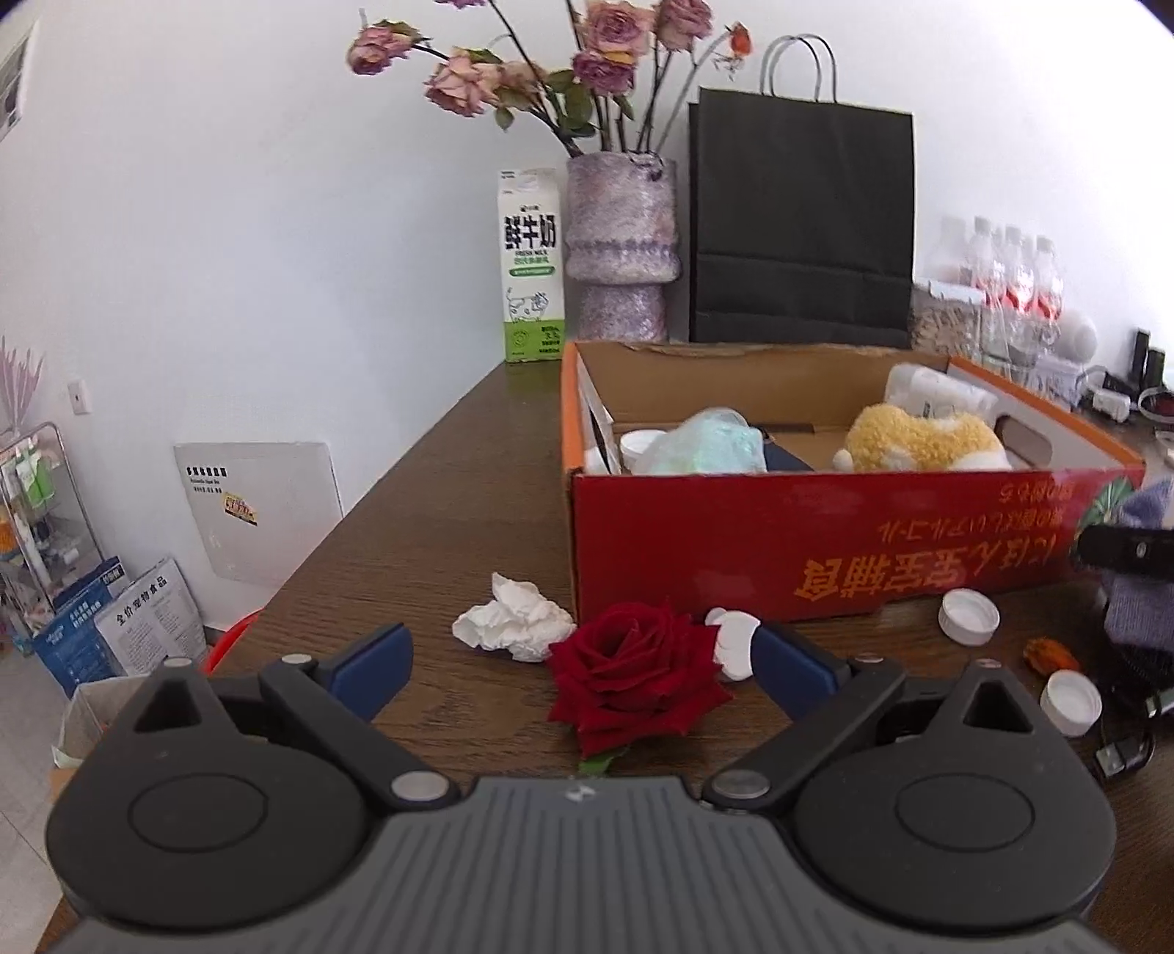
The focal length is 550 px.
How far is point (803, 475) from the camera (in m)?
0.18
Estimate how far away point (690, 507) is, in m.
0.18
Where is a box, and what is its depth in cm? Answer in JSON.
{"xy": [808, 544], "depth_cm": 19.1}
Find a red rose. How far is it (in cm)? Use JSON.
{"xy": [635, 679], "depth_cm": 15.5}
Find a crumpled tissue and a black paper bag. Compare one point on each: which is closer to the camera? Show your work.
Crumpled tissue: at (514, 624), depth: about 19.9 cm
Black paper bag: at (800, 228), depth: about 51.6 cm
Comparison: 19.9 < 51.6
Closer: crumpled tissue
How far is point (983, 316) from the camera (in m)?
0.50
